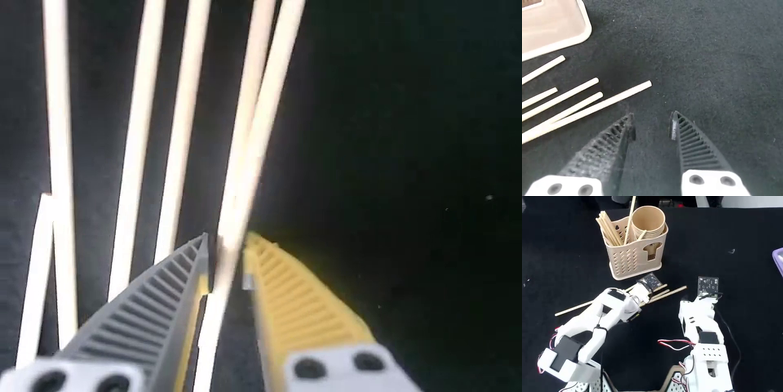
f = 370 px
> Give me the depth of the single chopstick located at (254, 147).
0.117 metres.
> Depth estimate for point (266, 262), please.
0.115 metres.
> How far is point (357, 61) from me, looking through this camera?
0.121 metres.
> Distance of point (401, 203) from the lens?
0.131 metres.
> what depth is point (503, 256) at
0.132 metres.
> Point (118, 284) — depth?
0.145 metres.
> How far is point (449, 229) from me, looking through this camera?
0.132 metres.
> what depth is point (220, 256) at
0.131 metres.
